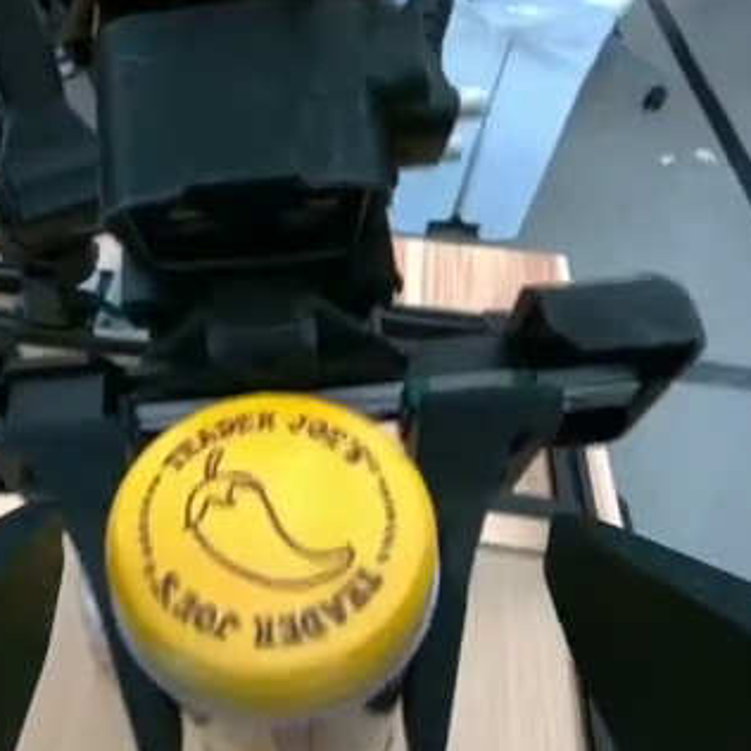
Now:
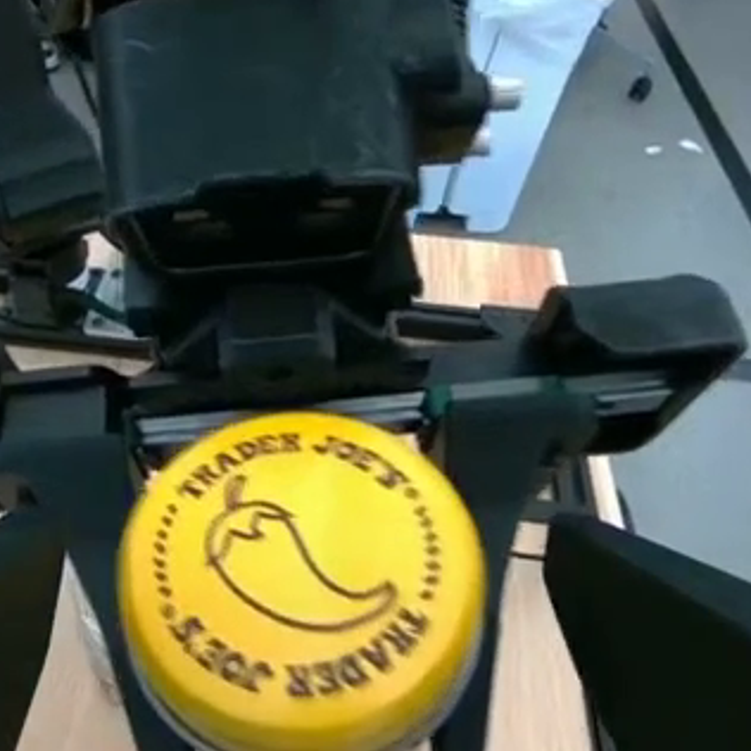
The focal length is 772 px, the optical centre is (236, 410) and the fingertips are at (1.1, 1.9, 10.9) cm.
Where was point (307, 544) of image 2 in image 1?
[276, 511]
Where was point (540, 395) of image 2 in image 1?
[512, 387]
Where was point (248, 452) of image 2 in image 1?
[227, 429]
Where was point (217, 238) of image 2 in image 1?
[206, 236]
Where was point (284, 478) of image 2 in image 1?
[258, 452]
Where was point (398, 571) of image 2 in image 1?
[357, 535]
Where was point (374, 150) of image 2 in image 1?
[345, 156]
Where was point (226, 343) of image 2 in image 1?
[215, 334]
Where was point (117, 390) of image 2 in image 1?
[116, 379]
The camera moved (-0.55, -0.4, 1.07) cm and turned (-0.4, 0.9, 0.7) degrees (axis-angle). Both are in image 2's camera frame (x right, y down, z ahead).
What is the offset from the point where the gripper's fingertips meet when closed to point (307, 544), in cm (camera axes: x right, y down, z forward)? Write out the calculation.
Match in image 1: (276, 511)
Lens distortion: small
Without the rotation = (276, 511) rotated by (0.4, -0.9, -0.7) degrees = (265, 505)
Shift in x = 265 - 307 = -42 px
Pixels from centre = 265 - 236 = 29 px
Depth = (focal length × move right - pixels from centre × move ahead) / shift = (772 × (-0.55) - 29 × 1.07) / (-42) = (-424.6 - 31.03) / (-42) = -455.63 / (-42) = 10.8 cm
Right of the camera = (x - centre x) × depth / focal length = (307 - 236) × 10.8 / 772 = 1.0 cm
Down from the camera = (y - centre y) × depth / focal length = (544 - 410) × 10.8 / 772 = 1.9 cm
Offset = (right, down, depth) - fingertips = (1.0, 1.9, 10.8) - (1.1, 1.9, 10.9) = (-0.1, 0.0, -0.1) cm
Would closing now pinch that exact spot? yes
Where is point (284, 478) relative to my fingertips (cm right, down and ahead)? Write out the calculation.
Match in image 1: (258, 452)
Lens distortion: small
Without the rotation = (258, 452) rotated by (0.4, -0.9, -0.7) degrees = (246, 446)
Shift in x = 246 - 284 = -38 px
Pixels from centre = 246 - 236 = 10 px
Depth = (focal length × move right - pixels from centre × move ahead) / shift = (772 × (-0.55) - 10 × 1.07) / (-38) = (-424.6 - 10.7) / (-38) = -435.3 / (-38) = 11.5 cm
Right of the camera = (x - centre x) × depth / focal length = (284 - 236) × 11.5 / 772 = 0.7 cm
Down from the camera = (y - centre y) × depth / focal length = (478 - 410) × 11.5 / 772 = 1.0 cm
Offset = (right, down, depth) - fingertips = (0.7, 1.0, 11.5) - (1.1, 1.9, 10.9) = (-0.4, -0.9, 0.6) cm
Would closing now pinch that exact spot? maybe
